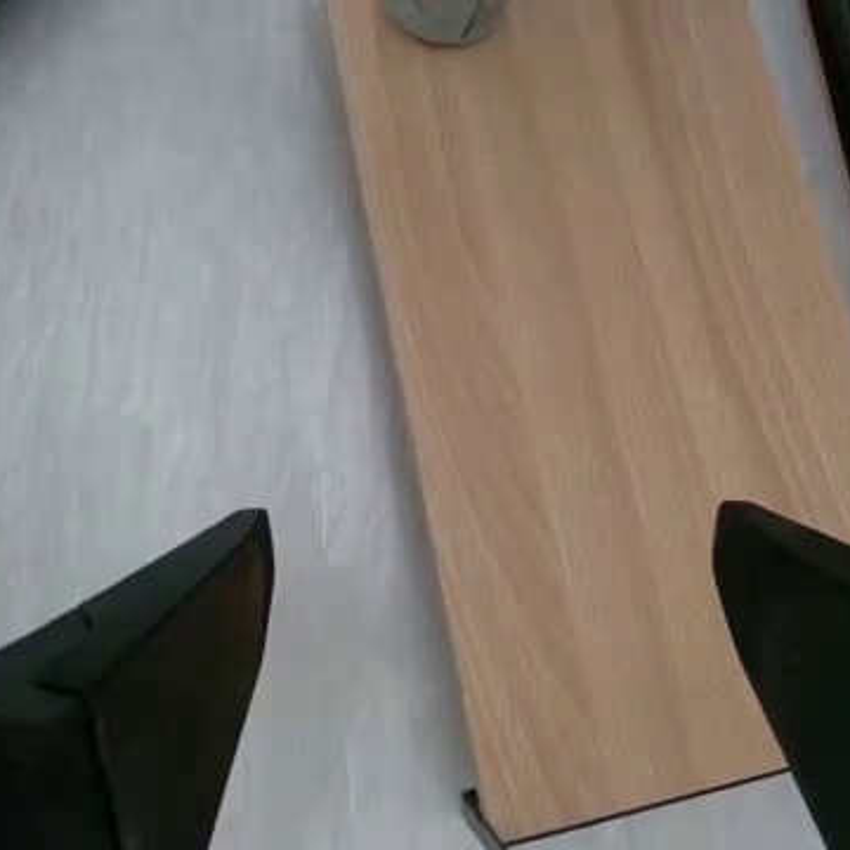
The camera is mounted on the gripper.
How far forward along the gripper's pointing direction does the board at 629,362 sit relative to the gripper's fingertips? 205 mm.
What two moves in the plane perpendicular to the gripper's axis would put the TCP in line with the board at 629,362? 72 mm to the right; 30 mm down.
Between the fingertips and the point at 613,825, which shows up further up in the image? The fingertips.
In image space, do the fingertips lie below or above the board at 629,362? Below.
